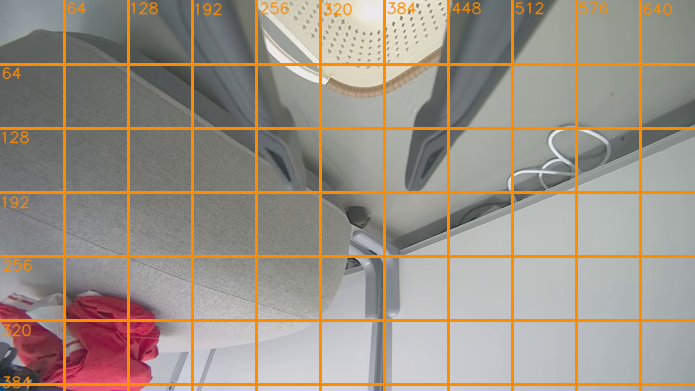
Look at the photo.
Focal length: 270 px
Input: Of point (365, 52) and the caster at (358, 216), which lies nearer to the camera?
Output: Point (365, 52)
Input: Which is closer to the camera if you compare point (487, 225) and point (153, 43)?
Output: Point (153, 43)
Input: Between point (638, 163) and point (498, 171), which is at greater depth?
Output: Point (498, 171)
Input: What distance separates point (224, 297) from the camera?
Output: 14.2 inches
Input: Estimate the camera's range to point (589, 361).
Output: 14.0 inches
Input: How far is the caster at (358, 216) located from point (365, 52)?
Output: 17.1 inches
